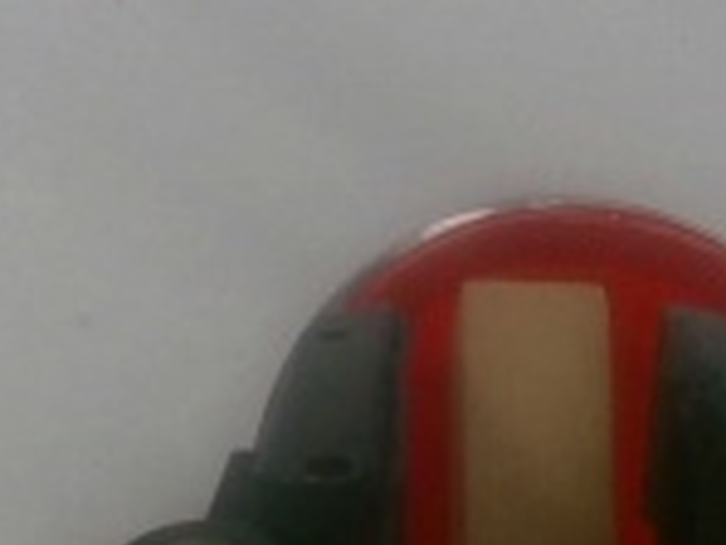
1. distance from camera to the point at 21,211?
6.0 inches.
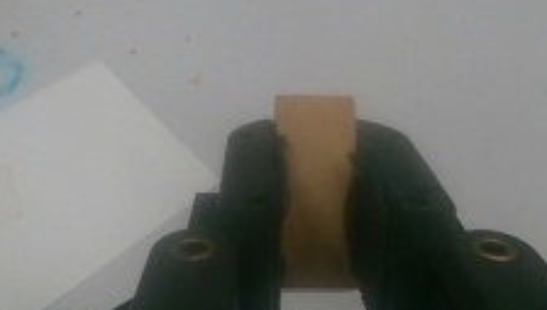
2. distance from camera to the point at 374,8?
13.2 inches.
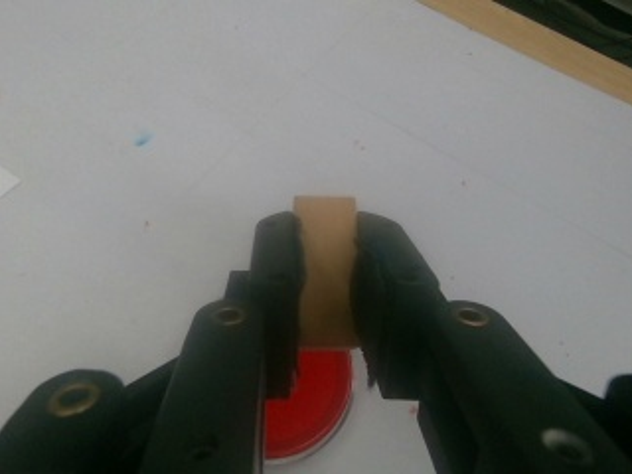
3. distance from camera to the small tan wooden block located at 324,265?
4.1 inches.
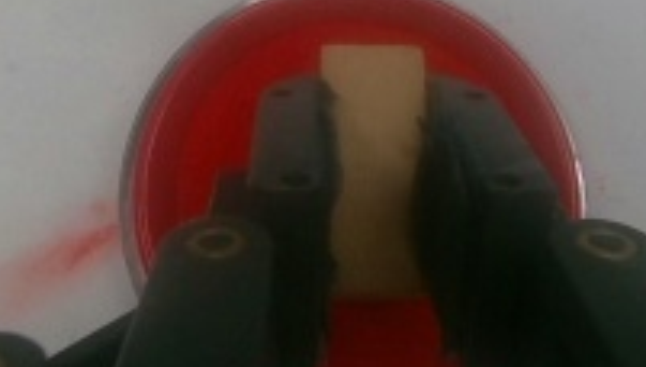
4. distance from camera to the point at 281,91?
4.4 inches.
